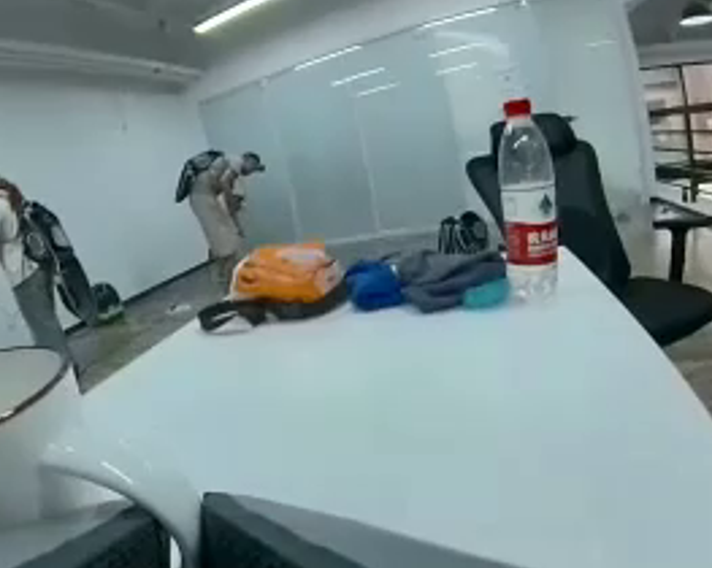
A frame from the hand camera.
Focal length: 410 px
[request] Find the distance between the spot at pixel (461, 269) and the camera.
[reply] 0.54 m
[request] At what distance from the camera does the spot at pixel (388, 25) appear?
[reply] 4.63 m
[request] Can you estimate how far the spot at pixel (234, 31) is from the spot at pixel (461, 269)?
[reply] 5.84 m
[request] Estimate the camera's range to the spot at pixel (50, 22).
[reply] 2.88 m
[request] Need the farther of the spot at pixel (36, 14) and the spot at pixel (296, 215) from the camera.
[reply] The spot at pixel (296, 215)
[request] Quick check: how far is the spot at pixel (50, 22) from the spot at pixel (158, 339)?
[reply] 3.43 m
